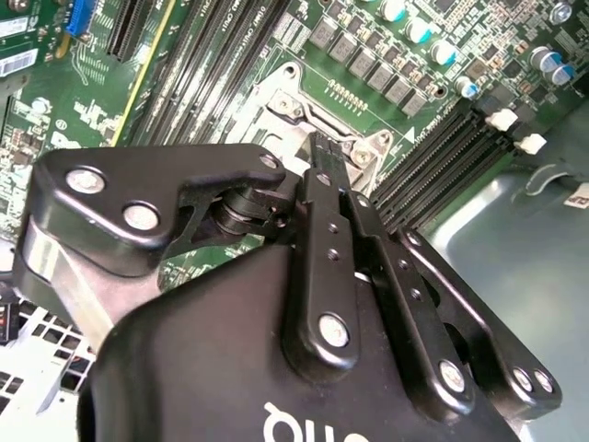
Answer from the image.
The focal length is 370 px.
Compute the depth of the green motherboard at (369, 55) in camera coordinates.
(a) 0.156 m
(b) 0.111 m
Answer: (a) 0.156 m
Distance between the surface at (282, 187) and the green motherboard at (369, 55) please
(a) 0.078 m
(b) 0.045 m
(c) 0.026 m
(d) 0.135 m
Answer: (a) 0.078 m
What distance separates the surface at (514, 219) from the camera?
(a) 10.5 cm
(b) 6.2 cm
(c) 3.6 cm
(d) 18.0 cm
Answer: (d) 18.0 cm
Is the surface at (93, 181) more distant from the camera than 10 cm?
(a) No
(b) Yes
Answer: (a) No
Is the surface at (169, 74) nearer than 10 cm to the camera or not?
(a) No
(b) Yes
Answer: (a) No
